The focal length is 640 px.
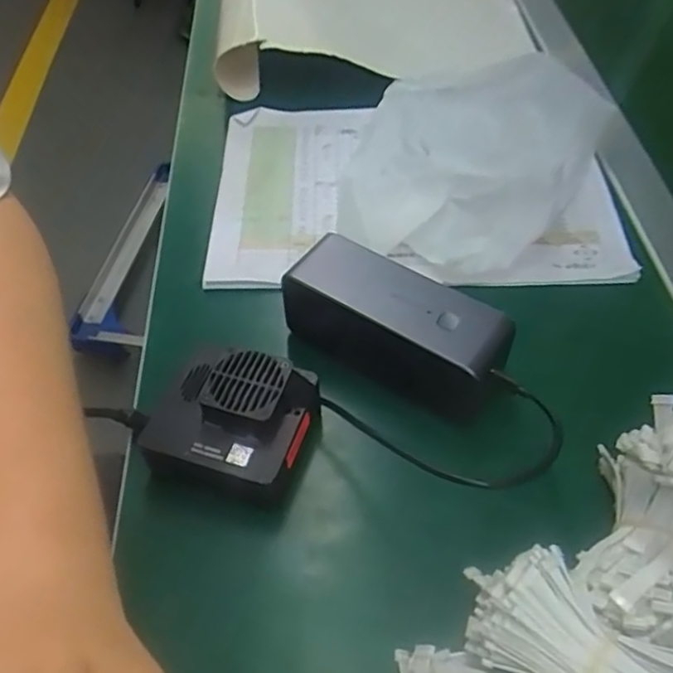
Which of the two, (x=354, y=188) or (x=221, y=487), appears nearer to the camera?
(x=221, y=487)

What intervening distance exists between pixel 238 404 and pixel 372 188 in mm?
204

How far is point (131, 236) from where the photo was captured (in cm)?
159.9

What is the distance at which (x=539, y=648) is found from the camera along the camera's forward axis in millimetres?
255

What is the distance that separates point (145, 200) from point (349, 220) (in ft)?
4.032

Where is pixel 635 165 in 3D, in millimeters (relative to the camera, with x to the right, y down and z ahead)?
(235, -135, 506)

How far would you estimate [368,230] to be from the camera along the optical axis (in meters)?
0.458

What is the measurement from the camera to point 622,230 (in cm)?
47.8

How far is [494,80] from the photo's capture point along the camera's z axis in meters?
0.482

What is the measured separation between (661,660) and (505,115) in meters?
0.361

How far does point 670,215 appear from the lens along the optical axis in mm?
539

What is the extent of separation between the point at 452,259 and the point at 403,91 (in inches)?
7.33

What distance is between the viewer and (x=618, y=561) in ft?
0.940

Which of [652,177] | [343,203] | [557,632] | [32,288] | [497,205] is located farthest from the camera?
[652,177]

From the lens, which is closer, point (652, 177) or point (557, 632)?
point (557, 632)

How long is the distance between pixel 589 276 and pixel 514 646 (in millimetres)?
257

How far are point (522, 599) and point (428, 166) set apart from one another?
28.4cm

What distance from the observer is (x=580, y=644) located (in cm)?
25.1

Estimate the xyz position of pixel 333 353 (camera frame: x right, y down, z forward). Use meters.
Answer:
(-0.002, 0.010, 0.392)

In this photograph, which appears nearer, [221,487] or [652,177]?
[221,487]

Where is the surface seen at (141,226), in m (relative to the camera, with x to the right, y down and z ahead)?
(-0.477, -0.268, 1.571)

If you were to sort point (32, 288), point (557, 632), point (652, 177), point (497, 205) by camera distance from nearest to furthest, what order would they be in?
1. point (557, 632)
2. point (32, 288)
3. point (497, 205)
4. point (652, 177)

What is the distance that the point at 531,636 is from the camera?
0.257 m
